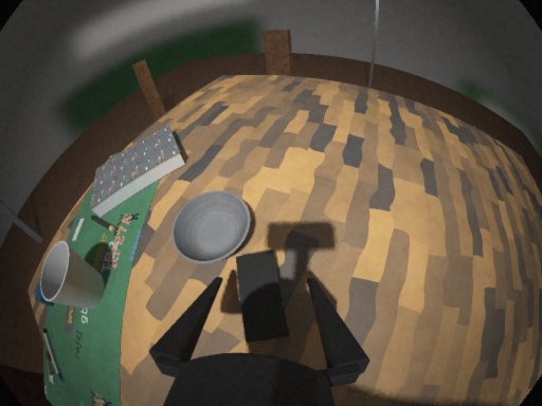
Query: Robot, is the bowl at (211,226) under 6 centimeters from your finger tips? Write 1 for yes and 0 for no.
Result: 0
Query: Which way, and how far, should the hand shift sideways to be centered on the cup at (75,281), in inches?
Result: 8.8 inches to the left
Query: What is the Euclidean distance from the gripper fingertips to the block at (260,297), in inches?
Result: 0.8 inches
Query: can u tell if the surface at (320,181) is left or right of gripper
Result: Right
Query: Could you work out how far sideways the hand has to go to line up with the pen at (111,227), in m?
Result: 0.249 meters to the left
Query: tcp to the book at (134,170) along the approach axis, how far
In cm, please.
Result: 14.2 centimeters
